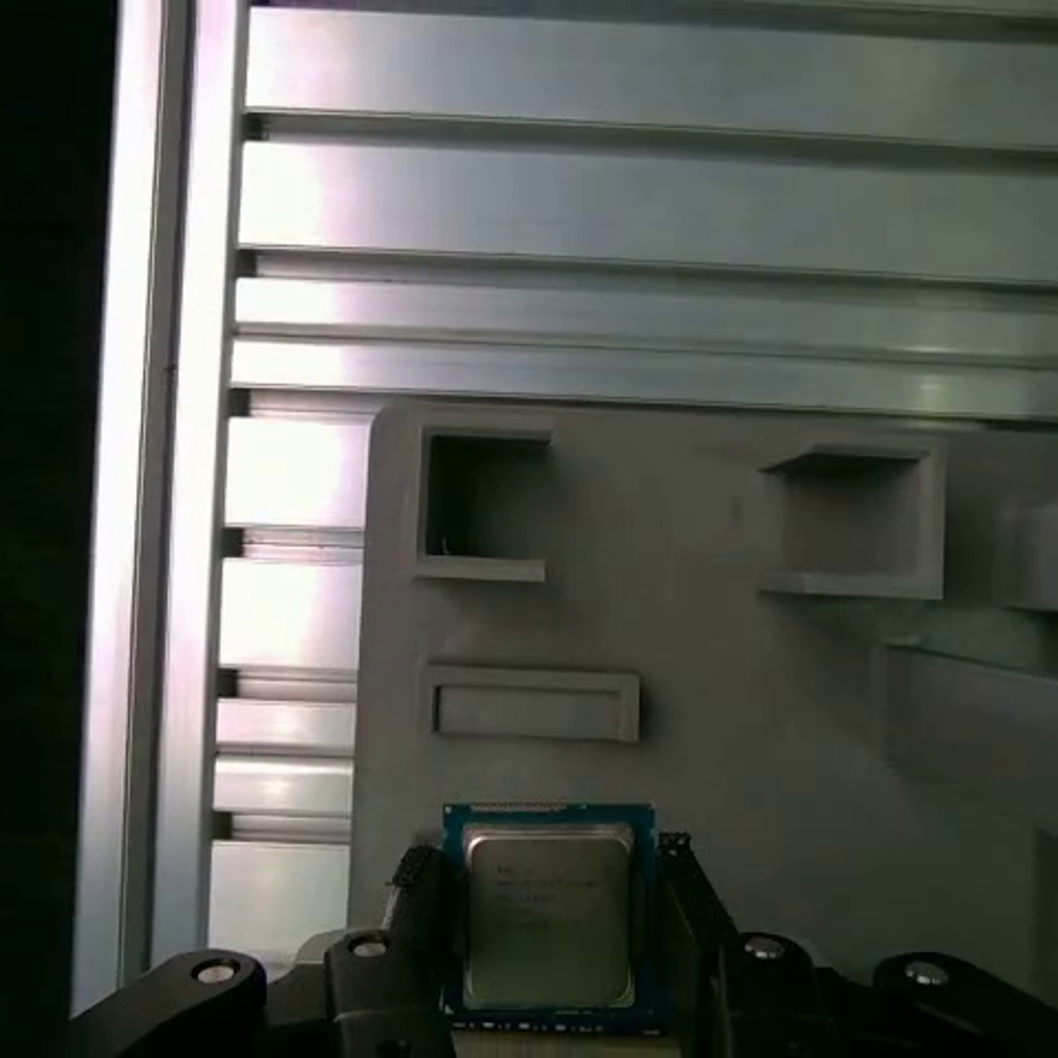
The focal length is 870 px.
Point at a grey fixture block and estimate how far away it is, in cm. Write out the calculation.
Position in the image: (505, 704)
Endpoints: (423, 699), (637, 708)
Size in pixels = √((637 − 423)² + (708 − 699)²) = 214 px
Physical size ≈ 5.6 cm
Distance = focal length × physical size ÷ size in pixels = 870 × 5.6 ÷ 214 = 22.8 cm
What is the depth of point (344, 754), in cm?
24.6
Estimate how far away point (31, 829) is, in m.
1.081
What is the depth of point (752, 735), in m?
0.240
